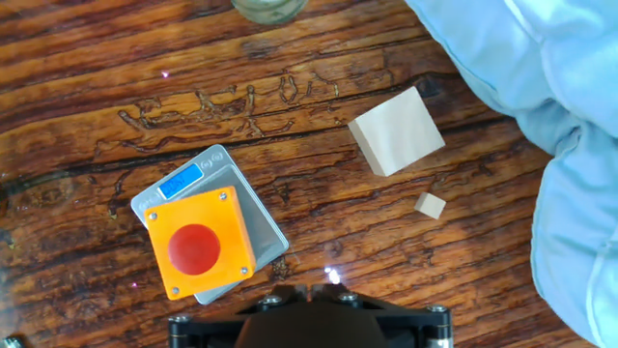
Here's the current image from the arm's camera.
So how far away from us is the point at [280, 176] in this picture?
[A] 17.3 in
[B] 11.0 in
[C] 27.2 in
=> [A]
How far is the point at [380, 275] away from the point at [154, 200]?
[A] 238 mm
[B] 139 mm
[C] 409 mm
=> [A]
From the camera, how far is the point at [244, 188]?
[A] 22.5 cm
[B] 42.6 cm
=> [B]
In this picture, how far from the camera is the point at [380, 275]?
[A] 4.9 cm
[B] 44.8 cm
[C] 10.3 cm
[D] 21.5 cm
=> [B]
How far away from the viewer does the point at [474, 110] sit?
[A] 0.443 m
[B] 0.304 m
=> [A]
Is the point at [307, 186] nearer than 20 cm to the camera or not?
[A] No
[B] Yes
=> [A]
